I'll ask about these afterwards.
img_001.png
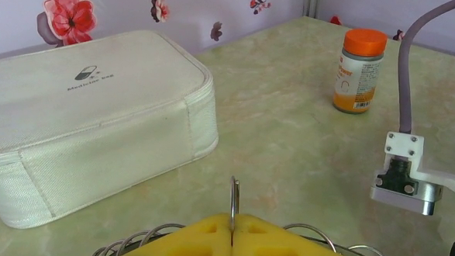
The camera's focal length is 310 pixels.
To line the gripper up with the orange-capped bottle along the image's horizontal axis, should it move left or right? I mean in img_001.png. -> Right
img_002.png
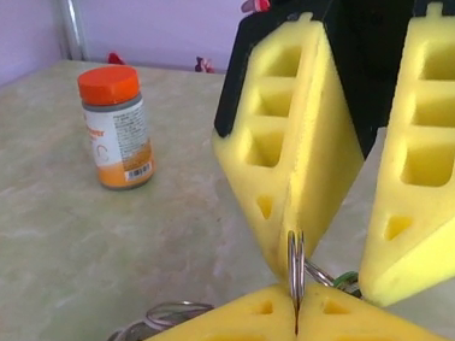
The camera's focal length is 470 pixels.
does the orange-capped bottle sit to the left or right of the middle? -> Left
